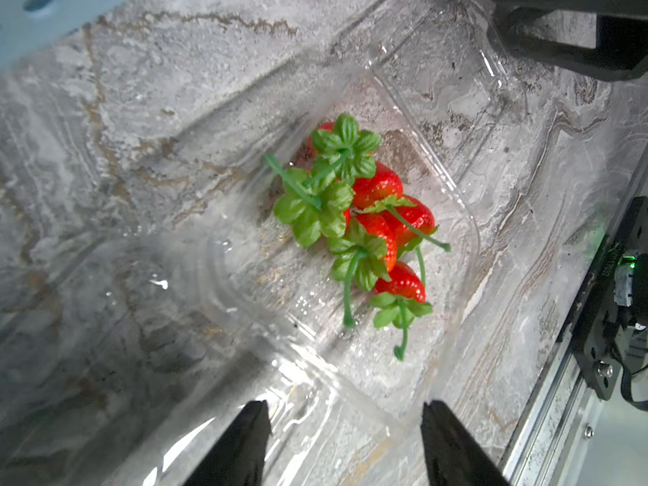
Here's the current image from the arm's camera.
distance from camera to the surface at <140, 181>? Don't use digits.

eleven centimetres

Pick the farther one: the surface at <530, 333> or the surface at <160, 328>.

the surface at <530, 333>

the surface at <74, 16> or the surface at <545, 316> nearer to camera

the surface at <74, 16>

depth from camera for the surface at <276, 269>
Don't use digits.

thirteen centimetres

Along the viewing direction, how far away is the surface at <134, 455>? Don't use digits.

eleven centimetres

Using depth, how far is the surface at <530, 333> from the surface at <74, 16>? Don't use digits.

twenty-eight centimetres

